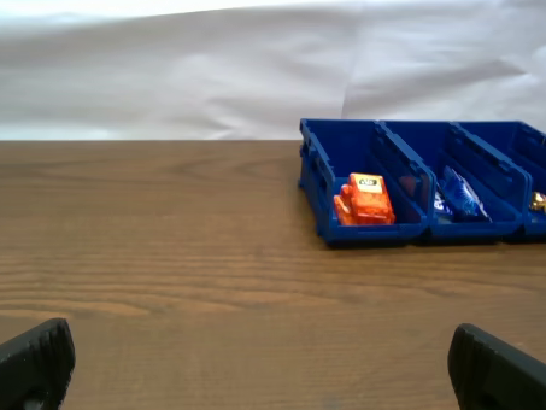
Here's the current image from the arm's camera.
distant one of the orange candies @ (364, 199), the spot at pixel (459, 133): spot at pixel (459, 133)
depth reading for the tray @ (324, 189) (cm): 40.1
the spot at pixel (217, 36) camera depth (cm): 52.7
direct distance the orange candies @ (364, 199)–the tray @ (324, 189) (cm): 4.1
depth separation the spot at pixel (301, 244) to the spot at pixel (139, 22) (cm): 10.1
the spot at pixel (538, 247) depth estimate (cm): 42.8
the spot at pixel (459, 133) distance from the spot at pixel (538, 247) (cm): 15.3
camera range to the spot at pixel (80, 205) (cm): 43.8
